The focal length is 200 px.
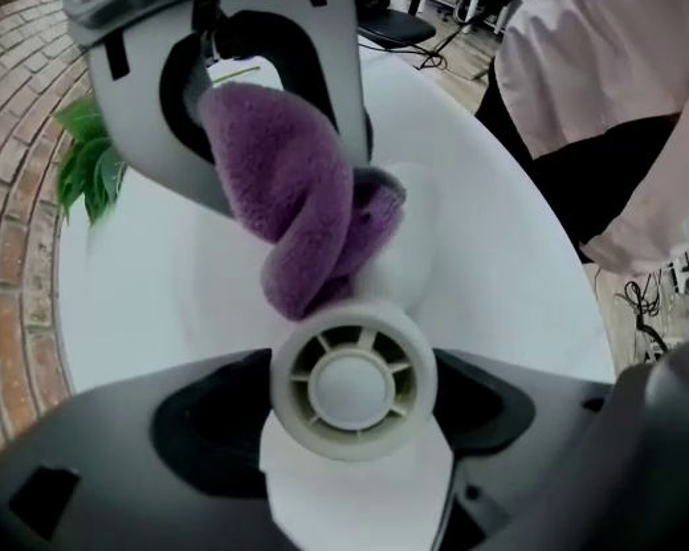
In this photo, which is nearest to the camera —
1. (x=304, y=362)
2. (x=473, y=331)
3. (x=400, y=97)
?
(x=304, y=362)

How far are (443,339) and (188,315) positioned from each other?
17.3cm

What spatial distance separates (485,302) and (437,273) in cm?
3.8

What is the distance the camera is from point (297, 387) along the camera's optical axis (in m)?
0.086

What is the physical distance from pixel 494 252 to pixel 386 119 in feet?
0.428

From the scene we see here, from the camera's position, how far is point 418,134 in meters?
0.127

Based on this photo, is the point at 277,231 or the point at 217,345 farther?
the point at 217,345

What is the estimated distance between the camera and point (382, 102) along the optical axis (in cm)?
13.2

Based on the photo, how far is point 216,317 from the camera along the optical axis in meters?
0.123

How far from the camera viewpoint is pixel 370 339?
84mm

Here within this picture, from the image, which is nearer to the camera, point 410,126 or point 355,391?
point 355,391

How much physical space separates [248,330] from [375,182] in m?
0.114

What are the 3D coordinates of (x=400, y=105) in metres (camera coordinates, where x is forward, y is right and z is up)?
(0.131, 0.048, 0.144)

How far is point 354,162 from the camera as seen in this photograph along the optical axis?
7.9 cm

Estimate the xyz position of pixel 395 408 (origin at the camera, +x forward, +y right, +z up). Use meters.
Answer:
(0.080, 0.022, -0.060)

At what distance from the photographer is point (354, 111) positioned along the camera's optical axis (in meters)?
0.067

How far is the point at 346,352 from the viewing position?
0.267ft

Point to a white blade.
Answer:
(350, 501)

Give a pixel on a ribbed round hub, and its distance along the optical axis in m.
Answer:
(353,382), 0.080 m
